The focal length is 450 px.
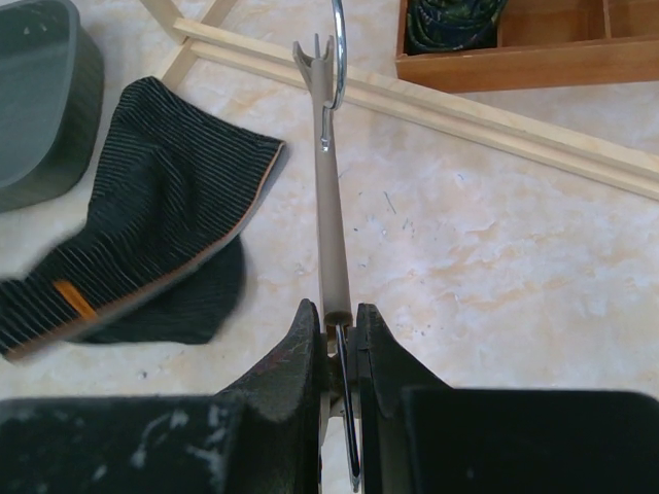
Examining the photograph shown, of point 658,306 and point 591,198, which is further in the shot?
point 591,198

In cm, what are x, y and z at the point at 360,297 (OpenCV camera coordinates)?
(2.7, 4.3, 37.8)

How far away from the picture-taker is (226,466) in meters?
0.03

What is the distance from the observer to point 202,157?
46.1 cm

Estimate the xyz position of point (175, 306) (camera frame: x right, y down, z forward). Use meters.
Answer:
(-0.137, 0.053, 0.407)

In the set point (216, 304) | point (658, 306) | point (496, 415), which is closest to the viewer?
point (496, 415)

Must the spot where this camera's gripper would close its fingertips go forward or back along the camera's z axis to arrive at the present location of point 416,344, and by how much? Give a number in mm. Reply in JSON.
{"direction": "forward", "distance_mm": 203}

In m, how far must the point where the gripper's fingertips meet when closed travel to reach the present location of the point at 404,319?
0.22

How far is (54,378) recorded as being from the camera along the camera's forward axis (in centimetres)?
43.9

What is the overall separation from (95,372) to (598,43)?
52.4 cm

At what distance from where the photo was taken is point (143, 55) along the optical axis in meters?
0.56

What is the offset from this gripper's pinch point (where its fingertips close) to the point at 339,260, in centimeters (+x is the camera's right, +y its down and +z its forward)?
(-0.3, -1.6, 1.9)

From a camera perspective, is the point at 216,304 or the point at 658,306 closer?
the point at 658,306

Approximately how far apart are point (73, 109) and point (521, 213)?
0.45 metres

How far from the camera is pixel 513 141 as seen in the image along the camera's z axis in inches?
14.49

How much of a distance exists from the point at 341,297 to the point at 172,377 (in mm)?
307

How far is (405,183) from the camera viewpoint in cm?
40.1

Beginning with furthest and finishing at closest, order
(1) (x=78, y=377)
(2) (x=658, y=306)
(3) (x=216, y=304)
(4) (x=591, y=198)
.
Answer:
1. (1) (x=78, y=377)
2. (3) (x=216, y=304)
3. (4) (x=591, y=198)
4. (2) (x=658, y=306)

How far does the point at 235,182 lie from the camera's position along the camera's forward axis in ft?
1.44

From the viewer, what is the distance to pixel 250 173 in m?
0.44

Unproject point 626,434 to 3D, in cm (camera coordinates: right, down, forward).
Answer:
(2.2, 1.4, 3.1)

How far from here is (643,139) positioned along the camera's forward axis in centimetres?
35.2

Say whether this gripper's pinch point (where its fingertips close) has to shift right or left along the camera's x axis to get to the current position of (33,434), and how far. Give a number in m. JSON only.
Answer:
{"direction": "left", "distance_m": 0.028}

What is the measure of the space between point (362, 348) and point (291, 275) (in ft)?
1.00

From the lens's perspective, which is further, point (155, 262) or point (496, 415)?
point (155, 262)

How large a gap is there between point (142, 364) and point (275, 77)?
31.6 cm

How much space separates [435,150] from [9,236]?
1.549 ft
